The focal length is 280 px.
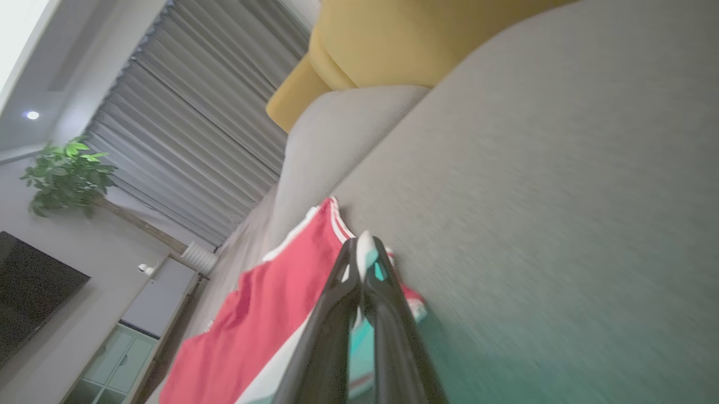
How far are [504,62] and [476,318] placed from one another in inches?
11.12

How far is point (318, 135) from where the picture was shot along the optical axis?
0.999m

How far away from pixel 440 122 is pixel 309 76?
257.1cm

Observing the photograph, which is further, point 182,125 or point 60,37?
point 182,125

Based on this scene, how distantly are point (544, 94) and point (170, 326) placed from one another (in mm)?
2817

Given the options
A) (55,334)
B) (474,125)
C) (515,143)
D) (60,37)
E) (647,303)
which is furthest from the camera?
(60,37)

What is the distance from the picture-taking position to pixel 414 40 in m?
0.538

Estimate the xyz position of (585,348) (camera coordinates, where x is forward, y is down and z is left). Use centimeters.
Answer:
(10.9, 5.0, -9.2)

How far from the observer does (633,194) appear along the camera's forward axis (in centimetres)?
12.4

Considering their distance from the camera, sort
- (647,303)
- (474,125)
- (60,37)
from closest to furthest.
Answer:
(647,303) → (474,125) → (60,37)

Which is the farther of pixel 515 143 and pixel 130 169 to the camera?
pixel 130 169

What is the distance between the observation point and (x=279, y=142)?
11.634 ft

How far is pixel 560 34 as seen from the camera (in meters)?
0.251

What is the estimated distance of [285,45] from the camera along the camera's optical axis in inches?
123.52

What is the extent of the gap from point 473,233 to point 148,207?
4443mm

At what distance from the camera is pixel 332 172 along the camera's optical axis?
0.633m

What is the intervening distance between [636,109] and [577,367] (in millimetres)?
143

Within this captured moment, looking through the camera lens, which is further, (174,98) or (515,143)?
(174,98)

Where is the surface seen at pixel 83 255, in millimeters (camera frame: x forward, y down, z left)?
(2452, 277, 2538)

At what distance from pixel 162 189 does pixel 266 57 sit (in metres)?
2.113

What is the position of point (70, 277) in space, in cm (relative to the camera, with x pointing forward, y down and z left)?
(215.2, 42.8, 235.4)

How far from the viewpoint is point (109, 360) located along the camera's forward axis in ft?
5.752

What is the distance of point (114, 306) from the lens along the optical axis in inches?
92.23
